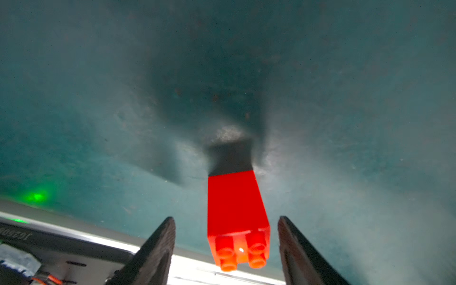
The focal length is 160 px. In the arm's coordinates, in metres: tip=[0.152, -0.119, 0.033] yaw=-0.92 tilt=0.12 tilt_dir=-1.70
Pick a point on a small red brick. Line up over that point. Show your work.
Small red brick: at (237, 217)
Going straight down, the gripper lands at: (226, 229)
Gap right in the image ≈ 0.006 m
Gap up in the image ≈ 0.014 m
Image right, in the arm's axes = (cos(yaw), sin(yaw)) = (cos(-0.92), sin(-0.92)) = (0.606, -0.796)
Image up, in the arm's axes = (-sin(yaw), cos(yaw)) = (0.796, 0.606)
Move = gap right · image right + gap up · image up = 0.006 · (0.606, -0.796) + 0.014 · (0.796, 0.606) = (0.015, 0.004) m
Target = tip + move = (0.152, -0.119) + (0.015, 0.004) = (0.167, -0.115) m
Distance to move = √(0.015² + 0.004²) = 0.016 m
Lined up before moving (within 0.02 m)? 0.016 < 0.02, so yes
